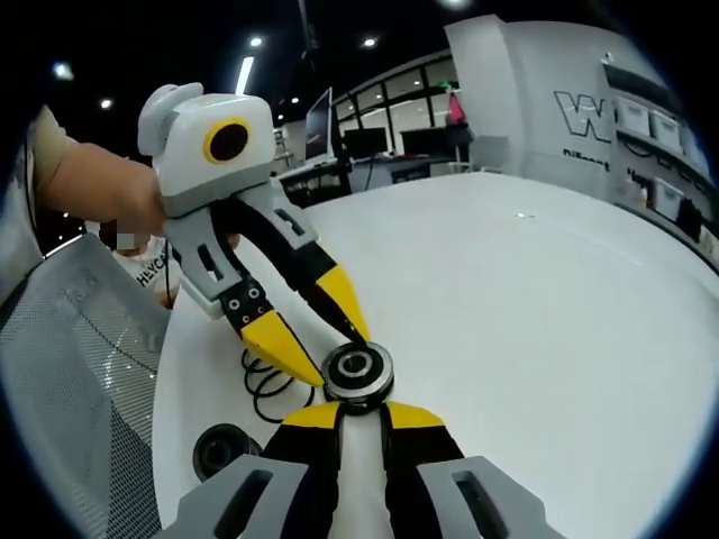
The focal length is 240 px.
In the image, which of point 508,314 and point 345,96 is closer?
point 508,314

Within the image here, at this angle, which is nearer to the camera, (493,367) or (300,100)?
(493,367)

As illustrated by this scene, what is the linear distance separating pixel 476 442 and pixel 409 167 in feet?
7.140

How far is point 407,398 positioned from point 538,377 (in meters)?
0.087

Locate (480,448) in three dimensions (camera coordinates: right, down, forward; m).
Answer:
(0.059, 0.083, 0.088)

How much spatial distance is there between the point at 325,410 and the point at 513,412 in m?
0.102

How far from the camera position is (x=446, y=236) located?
1.015 ft

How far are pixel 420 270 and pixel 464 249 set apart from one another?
73 millimetres

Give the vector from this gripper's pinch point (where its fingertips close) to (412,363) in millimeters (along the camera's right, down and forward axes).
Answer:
(28, -11, 20)

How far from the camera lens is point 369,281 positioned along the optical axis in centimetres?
23.8

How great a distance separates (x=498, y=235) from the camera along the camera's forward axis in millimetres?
293

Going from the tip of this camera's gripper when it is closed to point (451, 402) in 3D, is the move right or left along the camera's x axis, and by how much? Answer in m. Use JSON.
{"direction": "right", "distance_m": 0.046}

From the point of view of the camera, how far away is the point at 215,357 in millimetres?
171

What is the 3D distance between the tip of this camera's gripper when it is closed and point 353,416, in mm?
17

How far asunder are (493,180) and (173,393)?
37.95 inches

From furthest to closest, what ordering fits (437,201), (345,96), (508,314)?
(345,96)
(437,201)
(508,314)

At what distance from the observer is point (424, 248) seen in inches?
11.23

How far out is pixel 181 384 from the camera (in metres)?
0.144

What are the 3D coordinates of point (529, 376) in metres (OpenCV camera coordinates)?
(0.105, 0.058, 0.114)

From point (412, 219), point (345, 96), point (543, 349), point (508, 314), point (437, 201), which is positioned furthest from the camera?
point (345, 96)

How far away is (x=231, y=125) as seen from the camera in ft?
0.286

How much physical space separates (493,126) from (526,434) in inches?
97.17

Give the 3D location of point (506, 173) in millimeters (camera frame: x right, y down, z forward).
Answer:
(1341, -1037, 1746)

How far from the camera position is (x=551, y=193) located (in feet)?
1.709

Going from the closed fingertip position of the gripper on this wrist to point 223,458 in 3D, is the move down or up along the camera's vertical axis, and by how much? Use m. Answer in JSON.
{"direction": "down", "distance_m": 0.025}

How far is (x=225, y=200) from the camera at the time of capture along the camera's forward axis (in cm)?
12.7

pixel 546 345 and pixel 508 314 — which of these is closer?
pixel 546 345
